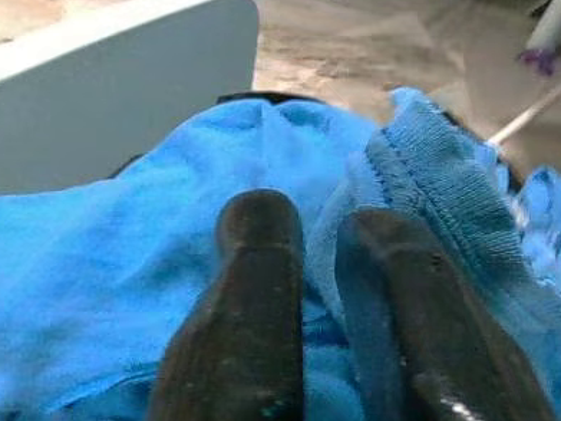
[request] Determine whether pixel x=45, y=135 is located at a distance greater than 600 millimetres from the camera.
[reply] no
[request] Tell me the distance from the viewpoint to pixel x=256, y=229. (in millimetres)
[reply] 88 millimetres
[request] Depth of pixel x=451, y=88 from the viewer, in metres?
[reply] 1.401 metres
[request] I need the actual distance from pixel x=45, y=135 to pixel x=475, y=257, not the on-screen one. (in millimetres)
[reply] 250 millimetres
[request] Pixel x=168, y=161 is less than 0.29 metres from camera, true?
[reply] yes
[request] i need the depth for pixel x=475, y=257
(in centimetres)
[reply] 12.4 centimetres
